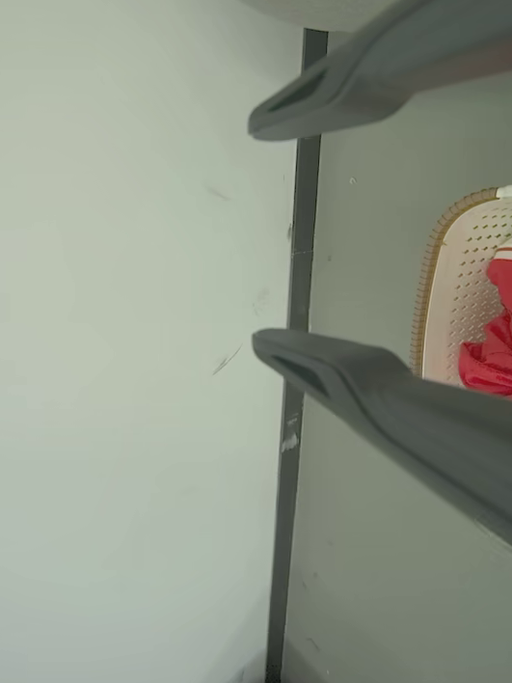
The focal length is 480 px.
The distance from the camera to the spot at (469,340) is 50.8 centimetres.
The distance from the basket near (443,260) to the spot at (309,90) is 38.9 centimetres.
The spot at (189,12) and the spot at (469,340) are 46.5 centimetres apart.
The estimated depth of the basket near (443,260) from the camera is 43.7 centimetres.
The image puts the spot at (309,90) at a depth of 8.4 centimetres.
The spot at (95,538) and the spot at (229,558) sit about 28.6 centimetres from each other.
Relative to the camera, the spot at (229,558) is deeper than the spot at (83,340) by 33.3 centimetres.
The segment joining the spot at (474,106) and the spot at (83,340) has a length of 51.2 centimetres.
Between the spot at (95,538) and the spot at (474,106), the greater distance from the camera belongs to the spot at (95,538).
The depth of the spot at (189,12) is 47.5 centimetres.
